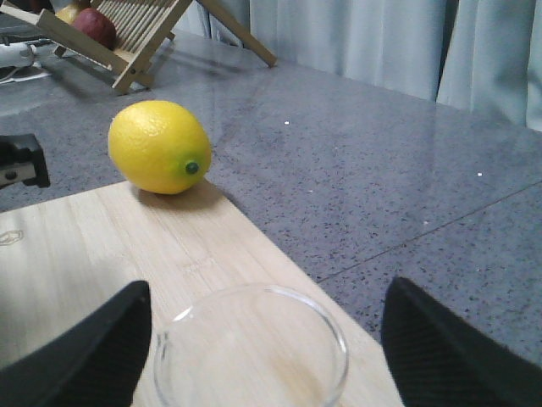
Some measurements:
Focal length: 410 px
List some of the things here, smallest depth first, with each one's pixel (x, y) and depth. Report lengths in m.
- wooden cutting board: [62, 259], 0.244 m
- yellow lemon: [160, 147], 0.266 m
- red apple: [91, 21], 0.694 m

